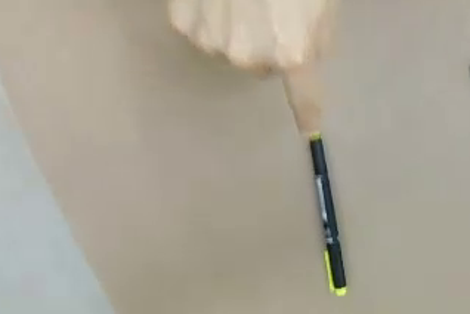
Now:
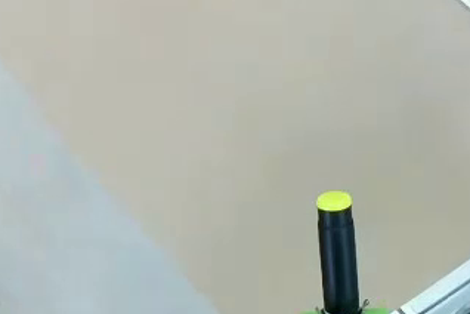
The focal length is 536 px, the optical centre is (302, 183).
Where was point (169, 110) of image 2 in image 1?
[187, 173]
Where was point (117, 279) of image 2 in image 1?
out of view
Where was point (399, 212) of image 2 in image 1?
out of view
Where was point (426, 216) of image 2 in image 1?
out of view
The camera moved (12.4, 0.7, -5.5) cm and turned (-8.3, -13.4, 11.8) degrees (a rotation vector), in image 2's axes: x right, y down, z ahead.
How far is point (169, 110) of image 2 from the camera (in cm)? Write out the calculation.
In image 1: (187, 173)
Lens distortion: small
Corrected for the turn = (187, 173) rotated by (8.3, 13.4, -11.8) degrees = (305, 107)
Disparity in x = 305 - 169 = 136 px
Pixels from centre = 305 - 302 = 3 px
Depth = (focal length * move right - pixels from centre * move ahead) / disparity = (536 * 12.4 - 3 * (-5.5)) / 136 = (6646.4 - (-16.5)) / 136 = 6662.9 / 136 = 49.0 cm
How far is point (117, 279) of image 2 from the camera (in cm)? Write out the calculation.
In image 1: out of view, so can't triangulate
Estimated depth: about 156.9 cm
